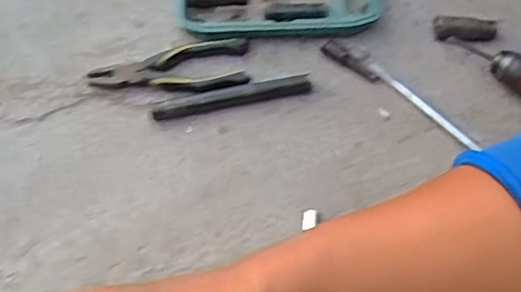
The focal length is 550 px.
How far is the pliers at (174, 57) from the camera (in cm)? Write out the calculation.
Opposite edges: (88, 85), (241, 71)
Actual size across the view ~ 18.4 cm
Size in the image = sqrt((241 - 88)**2 + (85 - 71)**2) = 154 px
Depth = focal length * actual size / size in the image = 550 * 18.4 / 154 = 65.7 cm
